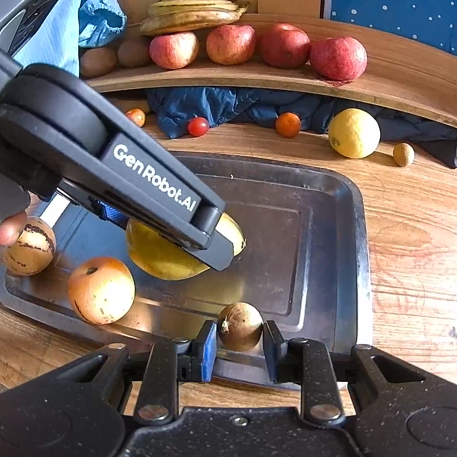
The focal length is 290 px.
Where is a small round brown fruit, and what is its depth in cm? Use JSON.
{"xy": [240, 326], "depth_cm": 13.0}
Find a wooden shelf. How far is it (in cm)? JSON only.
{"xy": [412, 86], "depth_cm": 30.8}
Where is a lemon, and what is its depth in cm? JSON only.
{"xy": [353, 132], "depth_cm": 26.7}
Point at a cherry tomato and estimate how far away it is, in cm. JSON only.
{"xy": [198, 126], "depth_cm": 32.3}
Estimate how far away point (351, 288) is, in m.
0.194
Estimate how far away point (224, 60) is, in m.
0.314
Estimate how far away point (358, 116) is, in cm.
26.6
